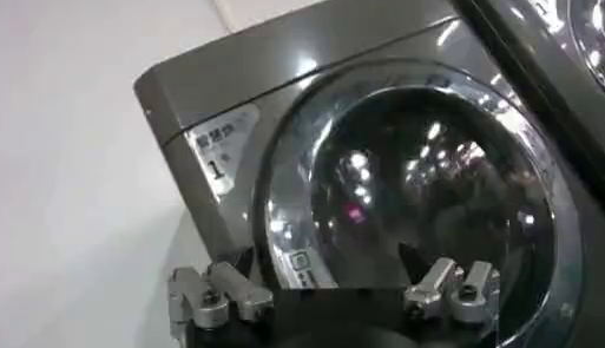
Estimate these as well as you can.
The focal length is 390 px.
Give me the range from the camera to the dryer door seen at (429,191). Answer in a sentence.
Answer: The dryer door seen at (429,191) has a depth from the camera of 27.3 inches.
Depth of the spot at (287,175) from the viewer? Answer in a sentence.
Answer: The distance between the lens and the spot at (287,175) is 22.8 inches.
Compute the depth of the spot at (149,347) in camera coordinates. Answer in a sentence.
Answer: The camera is separated from the spot at (149,347) by 42.5 inches.
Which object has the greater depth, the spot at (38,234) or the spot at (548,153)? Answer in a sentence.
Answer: Of the spot at (38,234) and the spot at (548,153), the more remote from the camera is the spot at (38,234).
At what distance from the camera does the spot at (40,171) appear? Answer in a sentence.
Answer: In camera coordinates, the spot at (40,171) has a depth of 46.8 inches.
